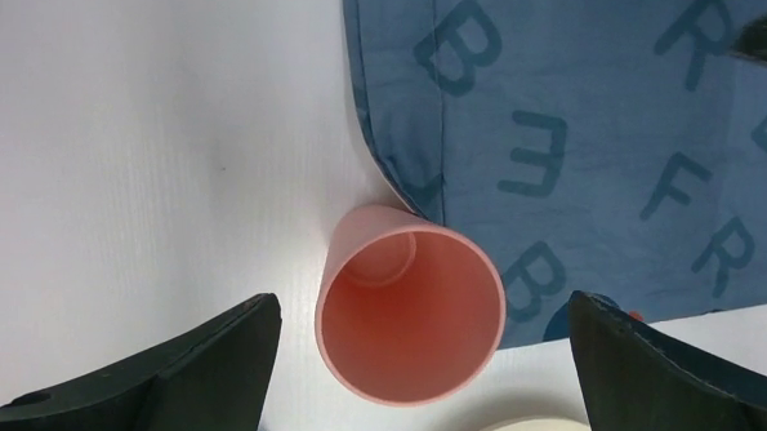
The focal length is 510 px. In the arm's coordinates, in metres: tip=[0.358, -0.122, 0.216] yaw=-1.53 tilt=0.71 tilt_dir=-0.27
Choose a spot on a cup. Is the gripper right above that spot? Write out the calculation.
Cup: pixel (410, 300)
Going straight down, the gripper lands at: (360, 224)
Error right in the image ≈ 0.030 m
Error up in the image ≈ -0.049 m
Image right, in the arm's axes = (cos(yaw), sin(yaw)) = (cos(-1.53), sin(-1.53)) = (0.041, -0.999)
Image up, in the arm's axes = (-sin(yaw), cos(yaw)) = (0.999, 0.041)
Move = error right × image right + error up × image up = 0.030 × (0.041, -0.999) + (-0.049) × (0.999, 0.041) = (-0.048, -0.032) m
Goal = tip + move = (0.358, -0.122) + (-0.048, -0.032) = (0.310, -0.154) m
Distance to move = √((-0.048)² + (-0.032)²) = 0.058 m
Lined up (within 0.02 m)? 0.058 ≥ 0.02, so no
